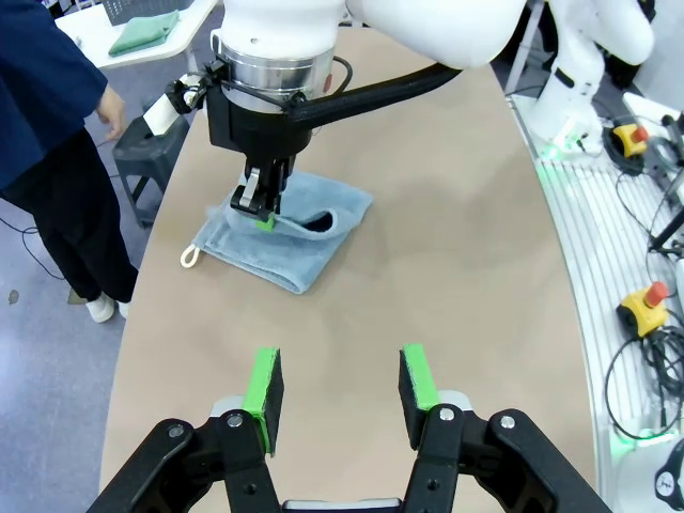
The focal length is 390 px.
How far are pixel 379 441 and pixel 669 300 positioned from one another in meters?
0.722

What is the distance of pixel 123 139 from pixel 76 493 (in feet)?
4.515

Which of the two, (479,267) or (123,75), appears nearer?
(479,267)

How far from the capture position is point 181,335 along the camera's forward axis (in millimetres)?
445

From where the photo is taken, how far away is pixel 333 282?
48.4cm

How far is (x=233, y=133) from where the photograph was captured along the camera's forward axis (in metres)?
0.311

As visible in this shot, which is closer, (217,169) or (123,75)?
(217,169)

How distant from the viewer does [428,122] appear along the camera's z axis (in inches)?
25.26

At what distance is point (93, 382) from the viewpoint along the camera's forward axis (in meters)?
1.246

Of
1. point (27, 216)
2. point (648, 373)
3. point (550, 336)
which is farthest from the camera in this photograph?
point (27, 216)

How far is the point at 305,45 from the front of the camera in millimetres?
237

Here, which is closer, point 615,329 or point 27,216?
point 615,329

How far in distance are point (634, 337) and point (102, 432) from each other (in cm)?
162.0

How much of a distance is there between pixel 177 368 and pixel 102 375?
115.0 cm

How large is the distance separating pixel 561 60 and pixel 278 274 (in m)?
0.748

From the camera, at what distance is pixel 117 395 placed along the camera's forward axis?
40.3 cm

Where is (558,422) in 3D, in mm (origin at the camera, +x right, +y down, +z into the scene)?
(264, 192, 391)

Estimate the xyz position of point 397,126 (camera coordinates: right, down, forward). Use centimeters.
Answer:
(9.7, -23.5, 63.3)

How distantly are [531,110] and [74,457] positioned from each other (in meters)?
1.873

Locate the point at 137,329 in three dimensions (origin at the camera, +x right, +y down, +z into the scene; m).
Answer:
(-0.260, 0.084, 0.447)

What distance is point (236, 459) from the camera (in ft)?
0.280

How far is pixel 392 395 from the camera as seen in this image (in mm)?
414

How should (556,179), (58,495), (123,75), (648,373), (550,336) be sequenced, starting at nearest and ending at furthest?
1. (550,336)
2. (648,373)
3. (556,179)
4. (58,495)
5. (123,75)
